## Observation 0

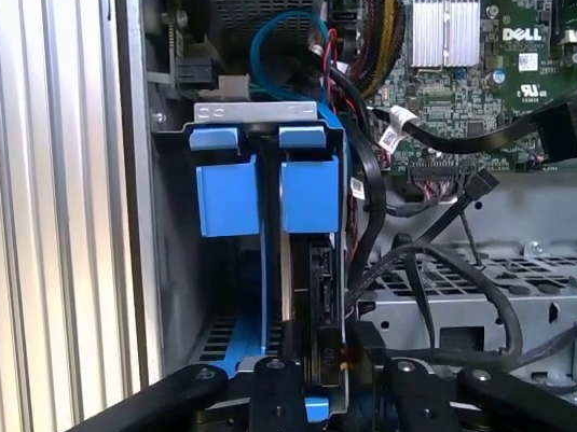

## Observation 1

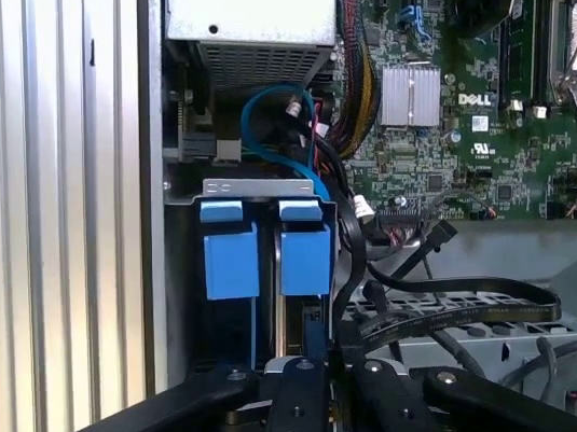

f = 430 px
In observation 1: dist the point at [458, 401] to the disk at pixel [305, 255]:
8.5 centimetres
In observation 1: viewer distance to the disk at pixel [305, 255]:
17.3 centimetres
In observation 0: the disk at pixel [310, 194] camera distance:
15.4 centimetres
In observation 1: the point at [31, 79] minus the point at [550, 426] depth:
21.4 centimetres
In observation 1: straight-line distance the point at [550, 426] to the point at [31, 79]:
34.8 centimetres
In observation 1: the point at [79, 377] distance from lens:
32.1 centimetres
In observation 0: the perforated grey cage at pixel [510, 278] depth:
25.3 centimetres
